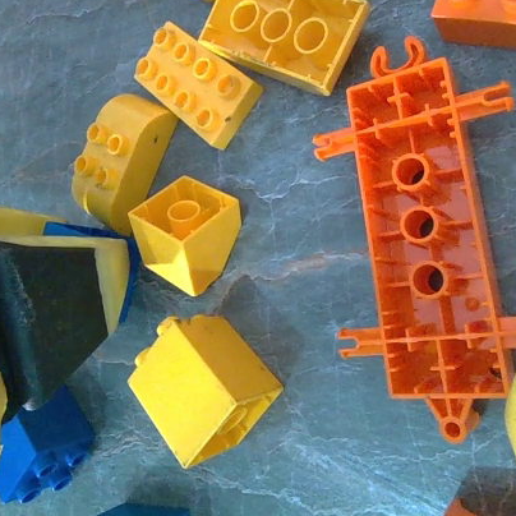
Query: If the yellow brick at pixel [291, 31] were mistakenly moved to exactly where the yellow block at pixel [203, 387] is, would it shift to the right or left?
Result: left
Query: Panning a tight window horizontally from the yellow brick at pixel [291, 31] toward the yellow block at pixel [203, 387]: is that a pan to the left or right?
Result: left
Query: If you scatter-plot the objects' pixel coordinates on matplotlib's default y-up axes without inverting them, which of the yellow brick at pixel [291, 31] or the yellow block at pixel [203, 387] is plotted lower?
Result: the yellow brick
